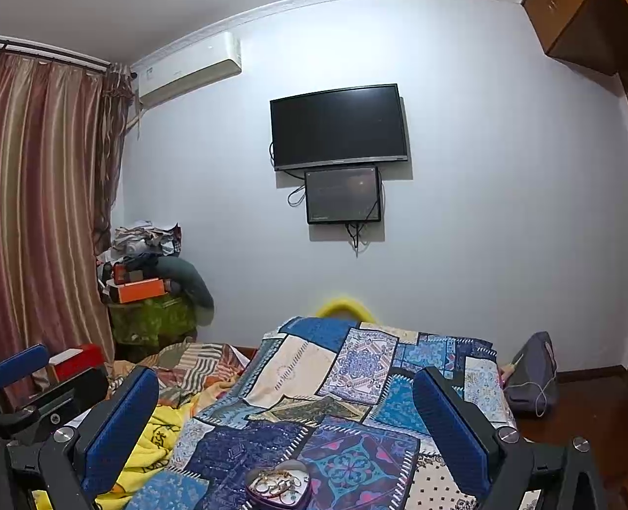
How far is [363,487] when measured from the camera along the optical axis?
35.9 centimetres

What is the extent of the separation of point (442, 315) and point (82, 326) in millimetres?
2176

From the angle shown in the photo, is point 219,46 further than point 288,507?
Yes

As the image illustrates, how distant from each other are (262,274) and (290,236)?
294mm

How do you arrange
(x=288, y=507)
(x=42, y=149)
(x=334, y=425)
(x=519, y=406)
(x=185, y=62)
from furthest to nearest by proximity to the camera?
(x=185, y=62)
(x=42, y=149)
(x=519, y=406)
(x=334, y=425)
(x=288, y=507)

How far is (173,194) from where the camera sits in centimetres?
194.4

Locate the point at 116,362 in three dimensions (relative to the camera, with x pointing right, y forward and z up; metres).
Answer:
(-0.812, 1.003, -0.433)

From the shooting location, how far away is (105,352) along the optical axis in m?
1.56

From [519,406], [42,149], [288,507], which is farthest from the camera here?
[42,149]

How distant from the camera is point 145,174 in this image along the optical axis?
200.4 centimetres

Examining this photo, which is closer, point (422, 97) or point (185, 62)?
point (422, 97)

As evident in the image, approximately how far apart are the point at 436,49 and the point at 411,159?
0.75m

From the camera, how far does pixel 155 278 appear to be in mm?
1581

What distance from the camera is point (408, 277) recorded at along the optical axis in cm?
158.8

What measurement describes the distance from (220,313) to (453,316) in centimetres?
145.5

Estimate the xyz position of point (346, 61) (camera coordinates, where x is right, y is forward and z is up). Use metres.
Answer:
(0.218, 1.535, 1.153)

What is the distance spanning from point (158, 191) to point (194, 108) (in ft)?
2.16

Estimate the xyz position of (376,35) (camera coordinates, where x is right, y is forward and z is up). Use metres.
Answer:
(0.412, 1.460, 1.331)

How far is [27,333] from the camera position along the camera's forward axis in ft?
3.69

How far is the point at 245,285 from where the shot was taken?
186.1cm

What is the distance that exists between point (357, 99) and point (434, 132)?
0.44 metres

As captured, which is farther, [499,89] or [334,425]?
[499,89]

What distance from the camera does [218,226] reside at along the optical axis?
1.87 m
